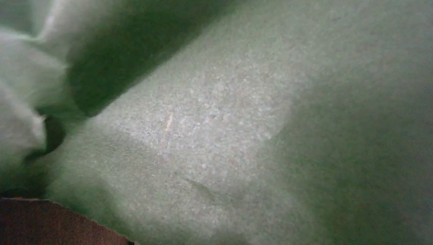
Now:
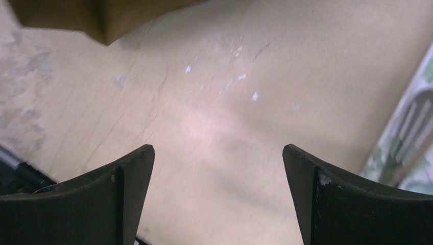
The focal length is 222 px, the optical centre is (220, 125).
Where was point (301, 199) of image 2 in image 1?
on the gripper
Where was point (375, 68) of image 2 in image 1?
out of view
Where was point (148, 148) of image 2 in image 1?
on the gripper
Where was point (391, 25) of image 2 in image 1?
out of view
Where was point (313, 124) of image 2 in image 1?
out of view
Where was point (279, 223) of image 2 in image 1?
out of view
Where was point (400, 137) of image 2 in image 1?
out of view
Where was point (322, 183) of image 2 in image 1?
on the gripper
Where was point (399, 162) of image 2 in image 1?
out of view
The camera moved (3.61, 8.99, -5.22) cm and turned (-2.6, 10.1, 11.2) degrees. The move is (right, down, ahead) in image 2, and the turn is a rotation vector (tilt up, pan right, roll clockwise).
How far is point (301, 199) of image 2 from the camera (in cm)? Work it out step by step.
Match in image 1: it moves with the camera, so can't triangulate
Depth ≈ 11.8 cm
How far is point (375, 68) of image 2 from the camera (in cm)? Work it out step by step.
Match in image 1: out of view, so can't triangulate
Depth ≈ 17.3 cm
